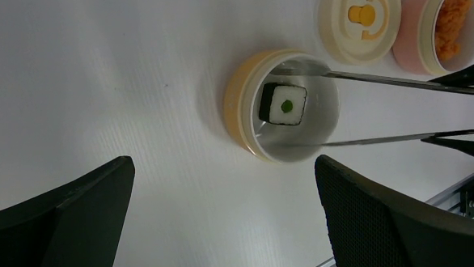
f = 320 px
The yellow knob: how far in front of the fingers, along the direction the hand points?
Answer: 25.3 centimeters
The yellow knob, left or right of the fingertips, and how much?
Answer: right: 16.5 centimeters
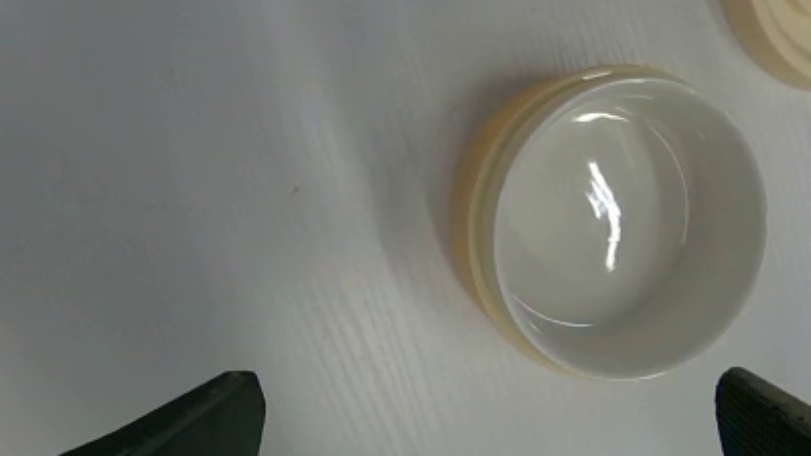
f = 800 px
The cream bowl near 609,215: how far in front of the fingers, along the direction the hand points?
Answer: 14.9 centimeters
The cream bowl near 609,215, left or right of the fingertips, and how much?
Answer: right: 5.1 centimeters
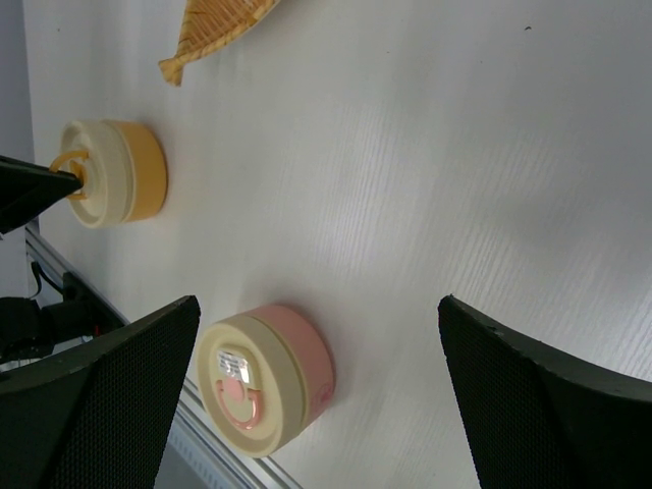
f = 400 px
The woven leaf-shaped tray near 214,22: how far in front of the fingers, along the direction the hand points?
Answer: 26.9 centimeters
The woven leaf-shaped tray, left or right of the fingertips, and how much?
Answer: left: 8.7 centimeters
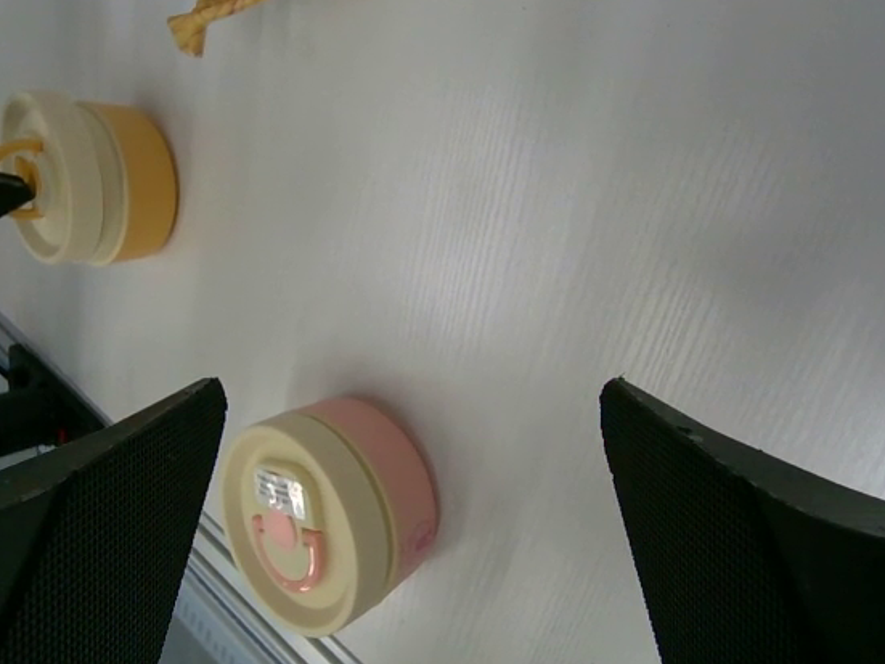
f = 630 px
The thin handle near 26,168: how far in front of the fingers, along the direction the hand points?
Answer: 25.3 centimeters
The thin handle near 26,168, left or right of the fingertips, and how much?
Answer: left: 25.8 centimeters
